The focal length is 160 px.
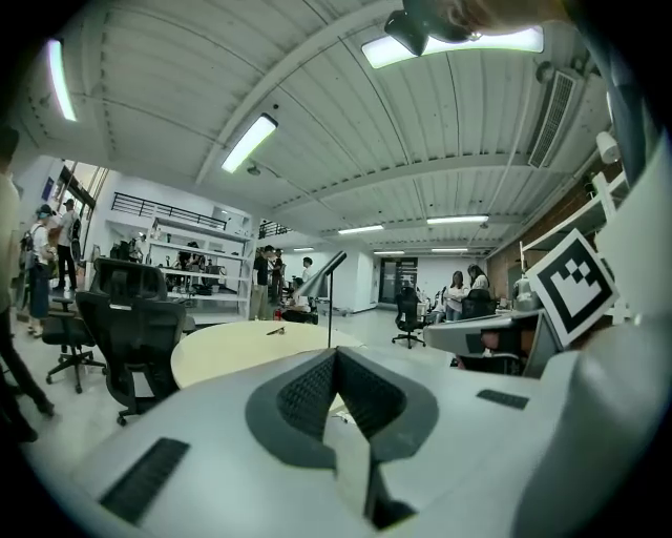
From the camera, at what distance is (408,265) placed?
5.25 metres

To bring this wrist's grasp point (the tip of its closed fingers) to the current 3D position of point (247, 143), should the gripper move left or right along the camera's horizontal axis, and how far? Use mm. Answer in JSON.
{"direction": "left", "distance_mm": 1007}

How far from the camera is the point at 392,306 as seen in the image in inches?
213.36

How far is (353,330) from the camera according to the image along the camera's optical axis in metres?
3.84

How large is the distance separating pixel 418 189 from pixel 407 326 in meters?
2.62

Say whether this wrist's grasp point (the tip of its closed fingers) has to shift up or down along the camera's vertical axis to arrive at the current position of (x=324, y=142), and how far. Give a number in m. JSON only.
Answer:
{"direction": "up", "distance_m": 1.763}

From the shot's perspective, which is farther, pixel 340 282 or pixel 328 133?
pixel 340 282

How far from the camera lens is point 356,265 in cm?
541.2

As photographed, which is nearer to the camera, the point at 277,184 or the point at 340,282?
the point at 277,184

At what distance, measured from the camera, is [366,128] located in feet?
5.10

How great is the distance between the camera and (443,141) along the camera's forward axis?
148.4 centimetres

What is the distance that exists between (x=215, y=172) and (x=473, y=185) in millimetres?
4760

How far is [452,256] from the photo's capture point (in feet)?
16.14

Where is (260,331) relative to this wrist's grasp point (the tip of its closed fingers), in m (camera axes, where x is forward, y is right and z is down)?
(0.866, -0.510, 0.372)

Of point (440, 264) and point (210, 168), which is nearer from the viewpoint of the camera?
point (210, 168)

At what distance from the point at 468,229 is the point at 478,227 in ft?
1.13

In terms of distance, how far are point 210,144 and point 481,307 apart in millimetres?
4701

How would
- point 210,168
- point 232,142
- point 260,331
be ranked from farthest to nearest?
point 210,168 > point 232,142 > point 260,331

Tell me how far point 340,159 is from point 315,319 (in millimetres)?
3230

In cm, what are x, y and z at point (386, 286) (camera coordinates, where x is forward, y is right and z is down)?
(549.0, 181.5, 64.1)

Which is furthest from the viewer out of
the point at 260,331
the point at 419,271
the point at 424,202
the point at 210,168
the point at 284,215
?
the point at 419,271

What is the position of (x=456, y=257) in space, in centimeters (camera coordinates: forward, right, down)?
(487.2, 426.9, -36.7)

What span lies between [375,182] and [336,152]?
76.8 cm

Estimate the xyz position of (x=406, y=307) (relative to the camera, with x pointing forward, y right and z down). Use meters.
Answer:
(2.910, 1.384, 0.761)

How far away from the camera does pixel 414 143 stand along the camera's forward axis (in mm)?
1652

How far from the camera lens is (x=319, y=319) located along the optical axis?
4.60 metres

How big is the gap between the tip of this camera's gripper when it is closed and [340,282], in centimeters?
567.5
